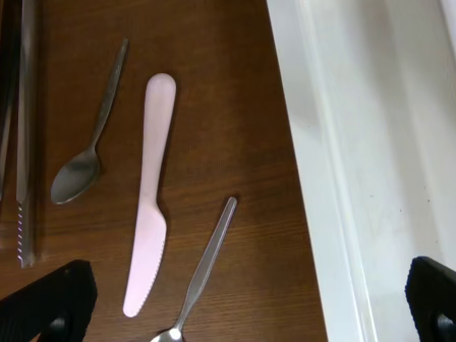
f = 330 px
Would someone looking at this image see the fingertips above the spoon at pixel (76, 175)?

No

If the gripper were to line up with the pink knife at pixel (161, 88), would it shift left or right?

Left

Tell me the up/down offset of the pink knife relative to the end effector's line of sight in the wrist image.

Up by 1.2 cm

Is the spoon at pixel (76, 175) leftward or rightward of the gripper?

Left

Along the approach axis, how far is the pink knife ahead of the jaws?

~17.3 cm

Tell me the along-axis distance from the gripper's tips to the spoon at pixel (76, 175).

~15.1 cm

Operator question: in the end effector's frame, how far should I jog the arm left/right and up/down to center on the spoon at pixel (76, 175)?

Left by 13.6 cm and down by 5.1 cm

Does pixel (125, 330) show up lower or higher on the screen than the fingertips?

Lower

